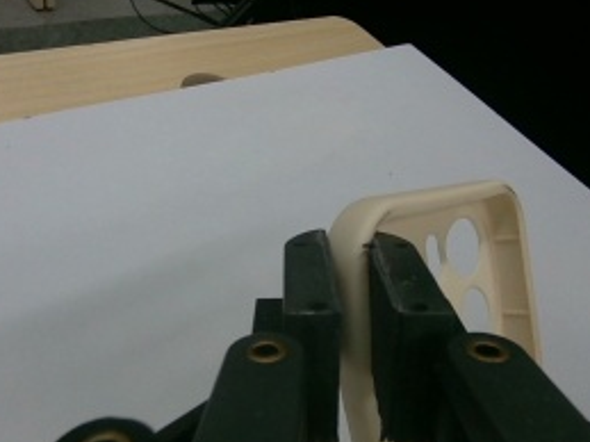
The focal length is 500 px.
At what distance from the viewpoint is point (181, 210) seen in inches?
11.78

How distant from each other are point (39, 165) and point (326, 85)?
0.247m

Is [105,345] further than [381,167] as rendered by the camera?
No

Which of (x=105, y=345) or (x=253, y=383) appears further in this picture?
(x=105, y=345)

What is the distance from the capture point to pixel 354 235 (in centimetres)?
11.0

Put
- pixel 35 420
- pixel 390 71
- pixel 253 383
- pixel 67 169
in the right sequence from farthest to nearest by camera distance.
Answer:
pixel 390 71 > pixel 67 169 > pixel 35 420 > pixel 253 383

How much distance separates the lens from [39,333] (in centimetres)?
22.7

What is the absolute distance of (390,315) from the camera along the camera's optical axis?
0.081 m

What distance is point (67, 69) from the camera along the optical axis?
0.386m

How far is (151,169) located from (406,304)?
0.264 meters

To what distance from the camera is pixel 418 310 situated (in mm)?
77

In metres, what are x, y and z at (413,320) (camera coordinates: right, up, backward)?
(0.018, -0.015, -0.076)

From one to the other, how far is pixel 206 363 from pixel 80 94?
0.789ft

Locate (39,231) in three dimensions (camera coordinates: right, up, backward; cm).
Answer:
(-13.4, -0.6, -26.2)

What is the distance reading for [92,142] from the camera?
0.316 metres

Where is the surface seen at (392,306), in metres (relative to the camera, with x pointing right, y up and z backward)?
(0.016, -0.014, -0.079)

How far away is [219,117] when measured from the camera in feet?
1.210

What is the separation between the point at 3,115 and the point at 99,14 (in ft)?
4.743

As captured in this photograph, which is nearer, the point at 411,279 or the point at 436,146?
the point at 411,279

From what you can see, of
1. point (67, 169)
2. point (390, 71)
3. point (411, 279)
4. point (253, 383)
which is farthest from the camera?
point (390, 71)

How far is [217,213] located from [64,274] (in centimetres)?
9.4

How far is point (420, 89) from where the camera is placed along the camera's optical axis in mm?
481
